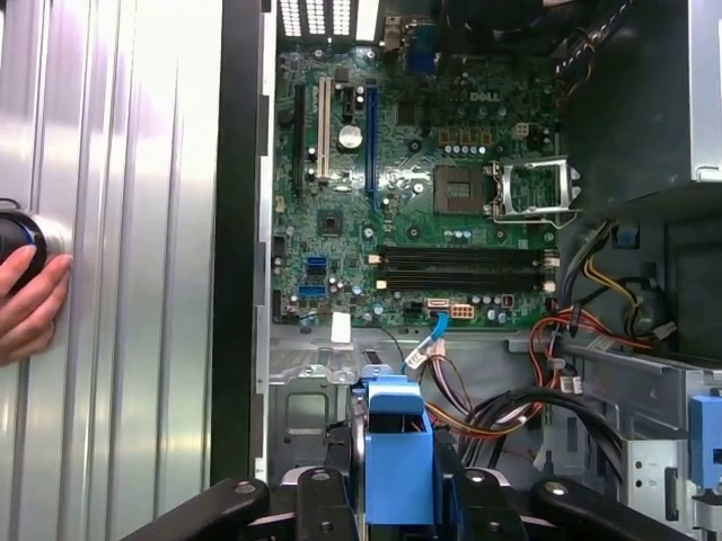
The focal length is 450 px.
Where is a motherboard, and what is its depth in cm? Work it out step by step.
Location: (395, 143)
Endpoints: (413, 325), (420, 52)
Size in the image = √((420 - 413)² + (325 - 52)²) = 273 px
Physical size ≈ 23.3 cm
Distance = focal length × physical size / size in the image = 450 × 23.3 / 273 = 38.4 cm
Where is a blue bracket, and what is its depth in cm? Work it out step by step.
Location: (399, 457)
Endpoints: (366, 450), (432, 450)
Size in the image = 432 - 366 = 66 px
Physical size ≈ 2.1 cm
Distance = focal length × physical size / size in the image = 450 × 2.1 / 66 = 14.3 cm
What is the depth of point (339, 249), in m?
0.38
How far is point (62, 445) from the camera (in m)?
0.38
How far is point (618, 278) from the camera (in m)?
0.40
